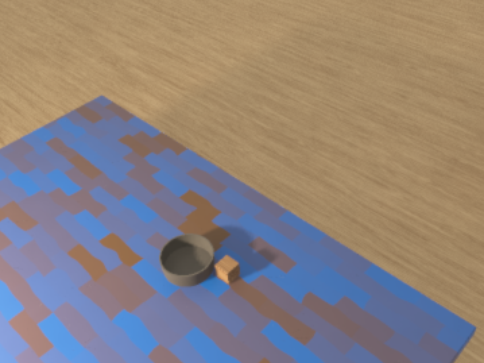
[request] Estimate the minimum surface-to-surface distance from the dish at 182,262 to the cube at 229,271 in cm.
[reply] 1.0 centimeters.
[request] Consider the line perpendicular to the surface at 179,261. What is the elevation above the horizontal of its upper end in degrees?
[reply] 90 degrees.
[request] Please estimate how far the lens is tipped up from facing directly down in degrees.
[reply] 47 degrees.
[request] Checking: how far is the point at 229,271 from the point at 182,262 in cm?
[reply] 12.4 centimeters.
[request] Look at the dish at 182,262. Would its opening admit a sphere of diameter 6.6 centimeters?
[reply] Yes.
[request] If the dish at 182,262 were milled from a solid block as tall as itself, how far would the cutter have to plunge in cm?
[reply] 3.5 centimeters.
